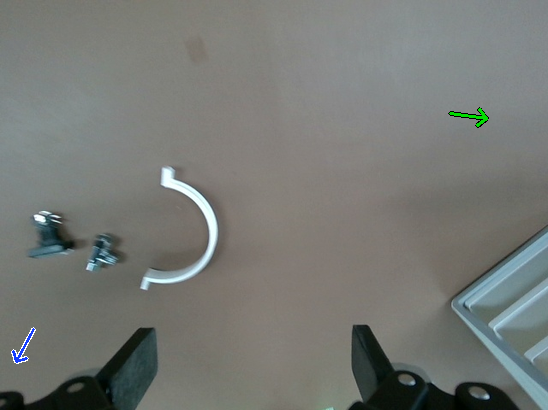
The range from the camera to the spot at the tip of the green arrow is 0.49 m.
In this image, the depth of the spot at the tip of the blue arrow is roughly 0.55 m.
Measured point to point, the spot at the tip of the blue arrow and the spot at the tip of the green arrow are 0.85 m apart.
